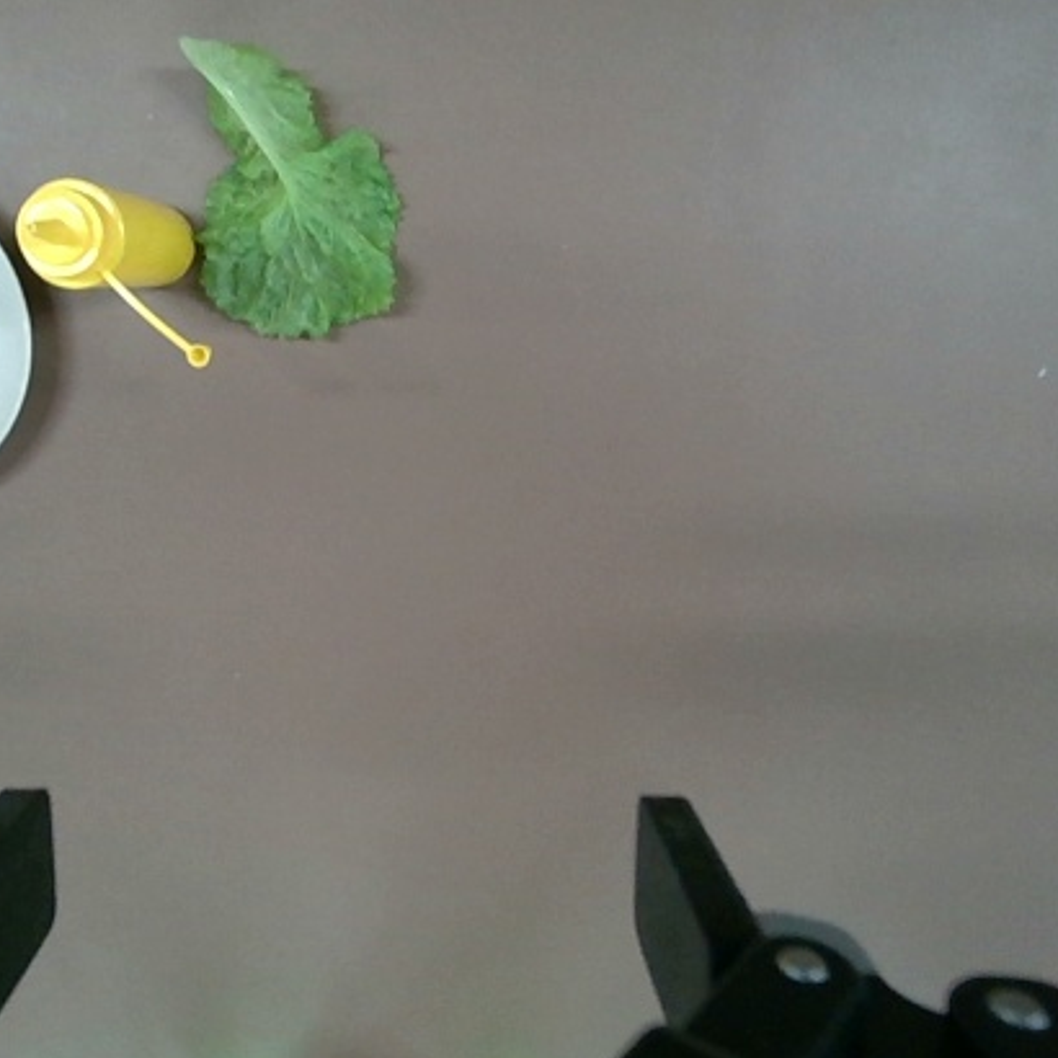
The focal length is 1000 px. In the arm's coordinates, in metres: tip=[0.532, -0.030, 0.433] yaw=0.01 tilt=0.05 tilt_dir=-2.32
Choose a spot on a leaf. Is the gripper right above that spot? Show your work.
Leaf: pixel (305, 205)
Where the gripper would land: (420, 442)
Offset right in the image ~ -0.061 m
Offset up in the image ~ 0.137 m
Image right, in the arm's axes = (cos(yaw), sin(yaw)) = (cos(0.01), sin(0.01)) = (1.000, 0.010)
Image up, in the arm's axes = (-sin(yaw), cos(yaw)) = (-0.010, 1.000)
Move = offset right * image right + offset up * image up = -0.061 * (1.000, 0.010) + 0.137 * (-0.010, 1.000) = (-0.062, 0.136) m
New position = tip + move = (0.532, -0.030) + (-0.062, 0.136) = (0.470, 0.106) m
Length of the move = sqrt((-0.062)**2 + 0.136**2) = 0.149 m
Lined up (within 0.02 m)? 0.149 >= 0.02, so no
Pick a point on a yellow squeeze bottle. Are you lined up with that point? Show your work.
Yellow squeeze bottle: pixel (89, 233)
Where the gripper would land: (420, 442)
Offset right in the image ~ -0.137 m
Offset up in the image ~ 0.114 m
Image right, in the arm's axes = (cos(yaw), sin(yaw)) = (cos(0.01), sin(0.01)) = (1.000, 0.010)
Image up, in the arm's axes = (-sin(yaw), cos(yaw)) = (-0.010, 1.000)
Move = offset right * image right + offset up * image up = -0.137 * (1.000, 0.010) + 0.114 * (-0.010, 1.000) = (-0.138, 0.113) m
New position = tip + move = (0.532, -0.030) + (-0.138, 0.113) = (0.394, 0.083) m
Length of the move = sqrt((-0.138)**2 + 0.113**2) = 0.178 m
Lined up (within 0.02 m)? 0.178 >= 0.02, so no
